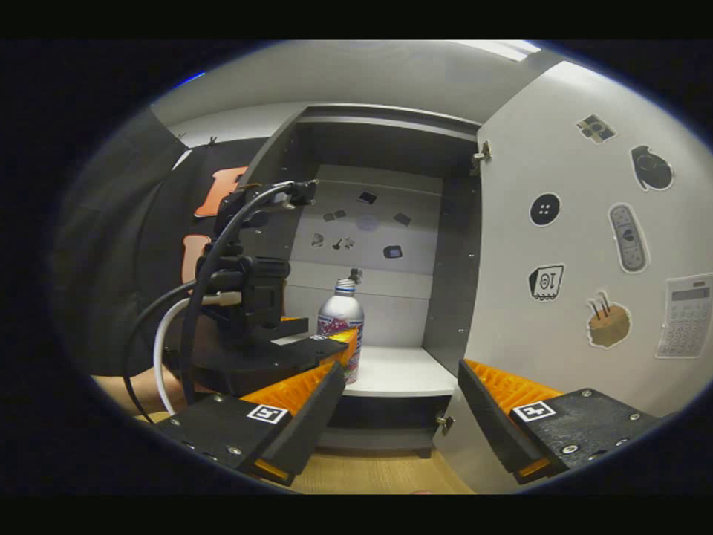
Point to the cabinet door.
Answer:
[590, 245]

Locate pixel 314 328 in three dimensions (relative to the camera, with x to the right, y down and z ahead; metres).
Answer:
(-0.116, 0.181, 0.607)

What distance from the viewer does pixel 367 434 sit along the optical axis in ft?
1.370

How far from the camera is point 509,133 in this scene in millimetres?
236

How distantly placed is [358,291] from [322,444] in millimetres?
444

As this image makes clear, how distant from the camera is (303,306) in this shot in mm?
615

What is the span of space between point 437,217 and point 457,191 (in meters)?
0.149

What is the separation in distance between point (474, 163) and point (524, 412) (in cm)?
44.4

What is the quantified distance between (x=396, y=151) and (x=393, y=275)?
14.38 inches

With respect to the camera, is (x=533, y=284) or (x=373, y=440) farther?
(x=373, y=440)

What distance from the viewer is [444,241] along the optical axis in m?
0.554

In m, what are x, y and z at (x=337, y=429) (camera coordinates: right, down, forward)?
(-0.067, 0.430, 0.433)

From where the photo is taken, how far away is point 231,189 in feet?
2.844

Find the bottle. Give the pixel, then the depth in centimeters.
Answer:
[340, 322], 33.1 centimeters

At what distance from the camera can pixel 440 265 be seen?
55.5cm

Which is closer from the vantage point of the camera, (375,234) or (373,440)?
(373,440)

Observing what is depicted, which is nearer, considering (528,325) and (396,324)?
(528,325)

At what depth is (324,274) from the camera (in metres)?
0.622

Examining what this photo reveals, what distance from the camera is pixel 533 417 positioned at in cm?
5.0
